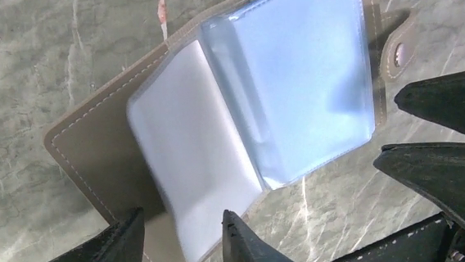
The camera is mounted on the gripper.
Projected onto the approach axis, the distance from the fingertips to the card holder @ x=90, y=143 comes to 1.9 centimetres.
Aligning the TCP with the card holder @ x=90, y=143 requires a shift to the left.
